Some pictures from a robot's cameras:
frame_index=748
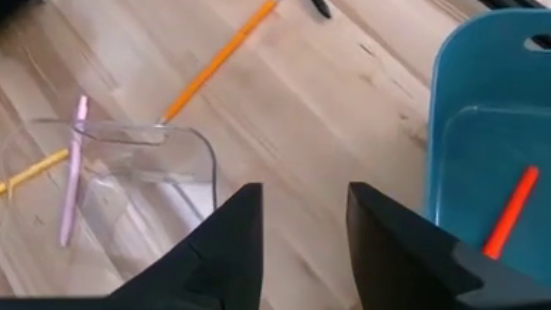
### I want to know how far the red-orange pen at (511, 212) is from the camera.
374 mm.

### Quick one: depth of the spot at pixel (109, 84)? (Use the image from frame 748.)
467 mm.

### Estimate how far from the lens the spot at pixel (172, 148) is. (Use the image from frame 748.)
436 mm.

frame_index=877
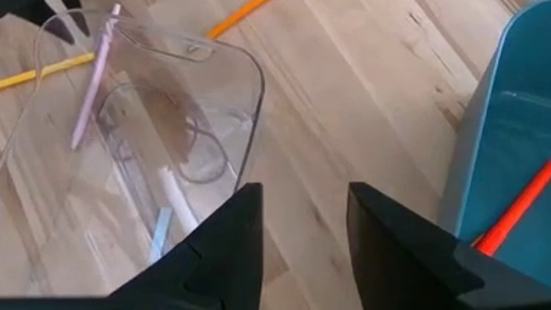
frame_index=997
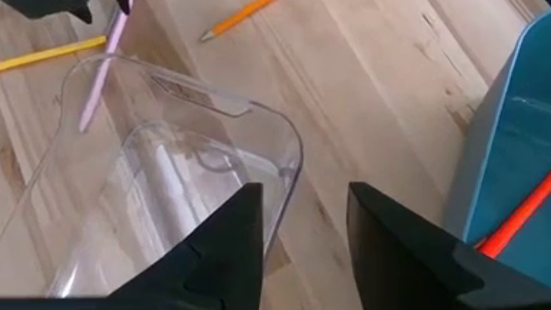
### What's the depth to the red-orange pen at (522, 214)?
381 mm.

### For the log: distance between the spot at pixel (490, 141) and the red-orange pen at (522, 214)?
138 mm.

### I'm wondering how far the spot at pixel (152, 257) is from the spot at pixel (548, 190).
328 mm.

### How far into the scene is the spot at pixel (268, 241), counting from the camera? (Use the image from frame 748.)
399 mm.

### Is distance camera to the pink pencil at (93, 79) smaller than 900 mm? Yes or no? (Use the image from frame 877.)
Yes.

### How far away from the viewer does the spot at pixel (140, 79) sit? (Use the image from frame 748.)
463 mm.

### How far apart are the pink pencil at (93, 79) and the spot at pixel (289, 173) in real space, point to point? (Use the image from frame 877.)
202 mm.

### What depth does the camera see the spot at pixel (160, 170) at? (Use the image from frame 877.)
402 mm.

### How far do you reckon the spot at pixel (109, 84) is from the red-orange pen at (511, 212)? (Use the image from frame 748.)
386 mm.

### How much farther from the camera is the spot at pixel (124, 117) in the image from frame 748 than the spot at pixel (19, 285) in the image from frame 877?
71 mm.

